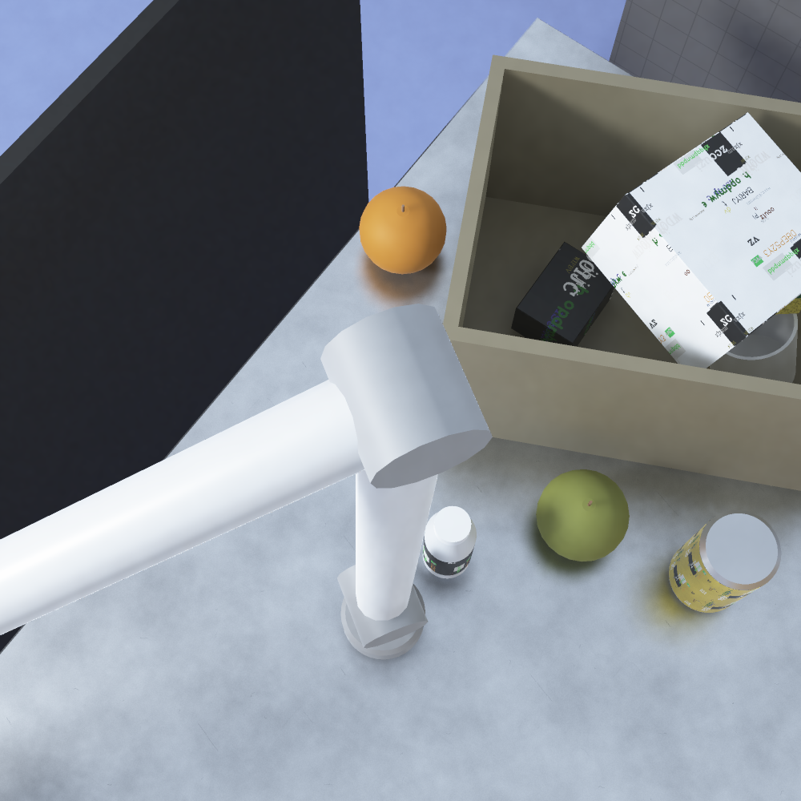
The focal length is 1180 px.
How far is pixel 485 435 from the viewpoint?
0.499 m

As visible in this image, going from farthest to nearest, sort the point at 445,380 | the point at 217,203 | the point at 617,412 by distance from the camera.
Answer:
the point at 217,203, the point at 617,412, the point at 445,380

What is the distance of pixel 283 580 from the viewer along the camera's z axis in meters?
1.066

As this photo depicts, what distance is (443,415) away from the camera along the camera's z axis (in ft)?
1.578

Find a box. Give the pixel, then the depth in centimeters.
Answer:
[708,243], 90.9 centimeters

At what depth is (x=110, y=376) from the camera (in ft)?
5.006

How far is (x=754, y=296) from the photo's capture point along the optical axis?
0.902 metres

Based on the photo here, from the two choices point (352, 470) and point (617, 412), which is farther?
point (617, 412)

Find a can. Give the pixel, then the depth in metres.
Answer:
[725,561], 0.950 metres

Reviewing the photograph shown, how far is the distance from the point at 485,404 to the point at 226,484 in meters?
0.533

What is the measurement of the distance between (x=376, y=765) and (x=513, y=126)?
1.882ft

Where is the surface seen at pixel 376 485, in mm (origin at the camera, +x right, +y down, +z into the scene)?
(-10, 36, 505)

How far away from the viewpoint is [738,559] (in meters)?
0.951

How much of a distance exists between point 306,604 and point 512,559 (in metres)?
0.190

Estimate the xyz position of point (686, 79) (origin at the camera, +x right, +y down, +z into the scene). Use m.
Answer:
(0.398, -0.446, 1.648)

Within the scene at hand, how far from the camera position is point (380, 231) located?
1104mm

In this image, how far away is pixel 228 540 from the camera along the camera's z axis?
1078mm

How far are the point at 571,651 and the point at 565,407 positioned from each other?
221 mm

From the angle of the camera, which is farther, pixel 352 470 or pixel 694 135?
pixel 694 135
